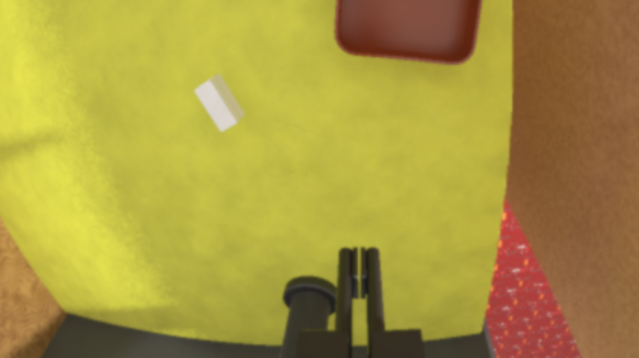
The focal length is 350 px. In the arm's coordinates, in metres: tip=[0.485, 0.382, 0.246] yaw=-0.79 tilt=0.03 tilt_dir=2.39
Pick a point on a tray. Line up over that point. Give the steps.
Tray: at (408, 5)
Spot straight below the gripper: (364, 84)
Offset right in the picture ≈ 0.044 m
Offset up in the picture ≈ 0.086 m
Picture right, in the arm's axes = (cos(yaw), sin(yaw)) = (cos(-0.79), sin(-0.79)) = (0.704, -0.710)
Picture up, in the arm's axes = (-sin(yaw), cos(yaw)) = (0.710, 0.704)
Move = offset right · picture right + offset up · picture up = 0.044 · (0.704, -0.710) + 0.086 · (0.710, 0.704) = (0.092, 0.029) m
Goal = tip + move = (0.485, 0.382) + (0.092, 0.029) = (0.577, 0.411) m
Length of the move = √(0.092² + 0.029²) = 0.096 m
Lined up before the move (within 0.02 m)? 0.096 ≥ 0.02, so no
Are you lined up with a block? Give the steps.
Block: at (219, 103)
Spot straight below the gripper: (364, 84)
Offset right in the picture ≈ -0.155 m
Offset up in the picture ≈ -0.008 m
Picture right, in the arm's axes = (cos(yaw), sin(yaw)) = (cos(-0.79), sin(-0.79)) = (0.704, -0.710)
Picture up, in the arm's axes = (-sin(yaw), cos(yaw)) = (0.710, 0.704)
Move = offset right · picture right + offset up · picture up = -0.155 · (0.704, -0.710) + (-0.008) · (0.710, 0.704) = (-0.115, 0.104) m
Goal = tip + move = (0.485, 0.382) + (-0.115, 0.104) = (0.370, 0.486) m
Length of the move = √((-0.115)² + 0.104²) = 0.155 m
Lined up (within 0.02 m)? 0.155 ≥ 0.02, so no
